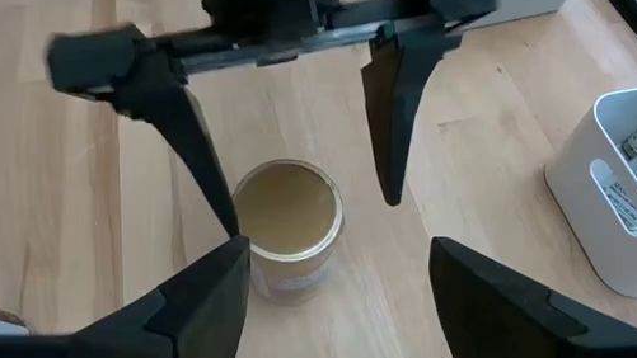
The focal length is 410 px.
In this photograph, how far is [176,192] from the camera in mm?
333

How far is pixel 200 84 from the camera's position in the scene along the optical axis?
38.6cm

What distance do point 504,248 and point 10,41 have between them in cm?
49.9

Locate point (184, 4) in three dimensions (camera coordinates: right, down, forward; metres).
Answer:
(-0.143, -0.188, 0.435)

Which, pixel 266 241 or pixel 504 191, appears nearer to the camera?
pixel 266 241

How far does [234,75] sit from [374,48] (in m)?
0.22

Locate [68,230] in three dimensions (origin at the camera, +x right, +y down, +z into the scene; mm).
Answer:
(-196, 40, 312)

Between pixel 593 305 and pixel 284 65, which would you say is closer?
pixel 593 305

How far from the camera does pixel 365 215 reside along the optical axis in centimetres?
33.3

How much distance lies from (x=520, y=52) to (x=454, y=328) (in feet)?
1.36

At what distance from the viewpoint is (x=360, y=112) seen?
0.38 metres

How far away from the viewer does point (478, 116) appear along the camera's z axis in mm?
387

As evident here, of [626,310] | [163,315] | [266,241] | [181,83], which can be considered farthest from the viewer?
[626,310]

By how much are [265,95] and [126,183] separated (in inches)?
5.71

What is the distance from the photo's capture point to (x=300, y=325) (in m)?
0.29

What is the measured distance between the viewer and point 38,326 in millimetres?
278

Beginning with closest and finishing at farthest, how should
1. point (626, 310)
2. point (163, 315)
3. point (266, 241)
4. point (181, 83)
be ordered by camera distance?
point (163, 315) < point (181, 83) < point (266, 241) < point (626, 310)

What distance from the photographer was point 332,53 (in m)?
0.41

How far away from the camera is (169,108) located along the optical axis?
160 millimetres

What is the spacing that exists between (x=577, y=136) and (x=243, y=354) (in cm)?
28.8

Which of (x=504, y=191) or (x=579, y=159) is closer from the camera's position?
(x=579, y=159)

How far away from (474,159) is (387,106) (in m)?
0.20

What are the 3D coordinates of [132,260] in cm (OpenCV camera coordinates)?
(-14.0, 6.2, 30.4)
